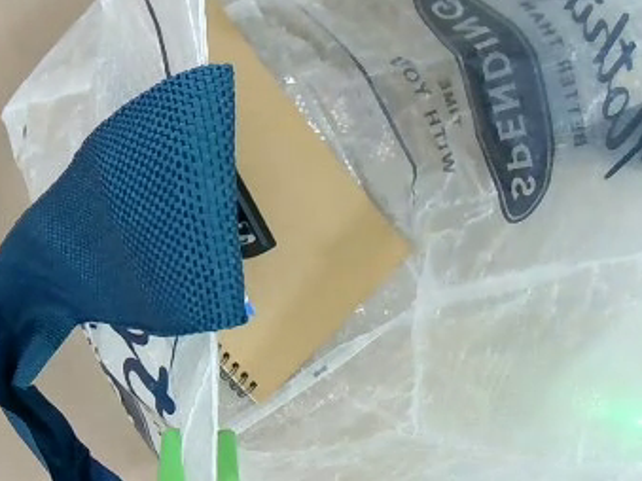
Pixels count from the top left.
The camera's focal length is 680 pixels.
How far is the surface at (252, 101) from me, looking through this camera? A rough figure will do.

From where the picture was taken, the surface at (252, 101) is about 28 centimeters away.

For this image, determine the depth of the surface at (182, 381). A rough figure will do.

From the viewpoint of this photo, the surface at (182, 381) is 12 centimeters away.

In terms of depth, which comes first from the camera: the surface at (324, 224) or the surface at (165, 214)?

Depth-wise, of the surface at (324, 224) and the surface at (165, 214), the nearer is the surface at (165, 214).

Of the surface at (264, 300) and the surface at (8, 8), which lies nearer to the camera?

Comparing the surface at (264, 300) and the surface at (8, 8), the smaller distance from the camera belongs to the surface at (264, 300).

Tell me how far into the scene the surface at (260, 178) sits, measured from the camera. A rough figure will do.

The distance between the lens and the surface at (260, 178) is 28 centimeters.

